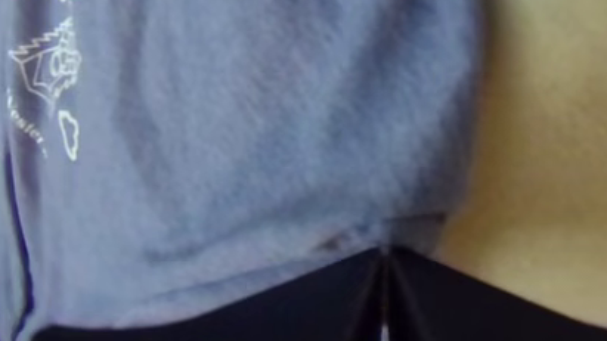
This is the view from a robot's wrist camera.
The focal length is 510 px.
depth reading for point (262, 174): 13.5 centimeters
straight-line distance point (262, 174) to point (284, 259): 2.3 centimeters
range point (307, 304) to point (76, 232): 18.5 centimeters
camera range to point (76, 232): 21.9 centimeters
